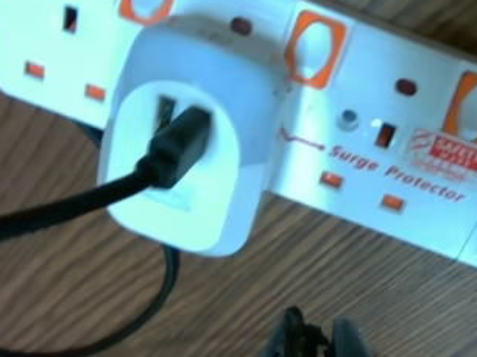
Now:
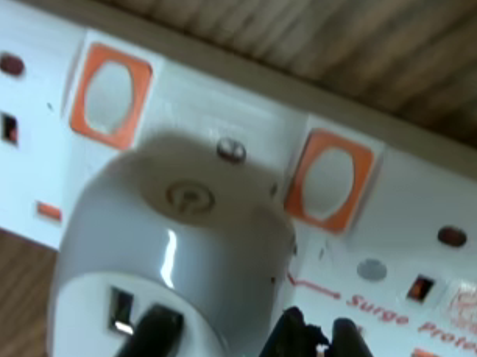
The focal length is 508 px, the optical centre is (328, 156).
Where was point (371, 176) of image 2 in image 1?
[346, 43]
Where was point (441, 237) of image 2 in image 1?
[398, 88]
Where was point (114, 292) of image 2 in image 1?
[161, 100]
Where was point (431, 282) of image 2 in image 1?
[393, 129]
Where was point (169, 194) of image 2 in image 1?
[200, 32]
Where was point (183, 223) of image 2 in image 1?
[213, 45]
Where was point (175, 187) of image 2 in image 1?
[204, 31]
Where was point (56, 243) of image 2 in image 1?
[99, 121]
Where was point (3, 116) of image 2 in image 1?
[67, 9]
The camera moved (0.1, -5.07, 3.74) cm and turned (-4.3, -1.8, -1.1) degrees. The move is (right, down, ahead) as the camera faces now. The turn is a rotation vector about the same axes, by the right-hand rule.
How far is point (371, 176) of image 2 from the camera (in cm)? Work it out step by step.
Match in image 1: (346, 43)
Lens distortion: small
With the camera's turn undone = (346, 43) rotated by (4.3, 1.8, 1.1) degrees = (365, 3)
Parallax in y = 3 - 176 = -173 px
Pixels from centre = 3 - 156 = -153 px
Depth = (focal length * move down - pixels from centre * move ahead) / parallax = (508 * (-5.07) - (-153) * 3.74) / (-173) = (-2575.56 - (-572.22)) / (-173) = -2003.34 / (-173) = 11.6 cm
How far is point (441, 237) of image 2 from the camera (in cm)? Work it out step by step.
Match in image 1: (398, 88)
Lens distortion: small
With the camera's turn undone = (398, 88) rotated by (4.3, 1.8, 1.1) degrees = (417, 50)
Parallax in y = 50 - 237 = -187 px
Pixels from centre = 50 - 156 = -106 px
Depth = (focal length * move down - pixels from centre * move ahead) / parallax = (508 * (-5.07) - (-106) * 3.74) / (-187) = (-2575.56 - (-396.44)) / (-187) = -2179.12 / (-187) = 11.7 cm
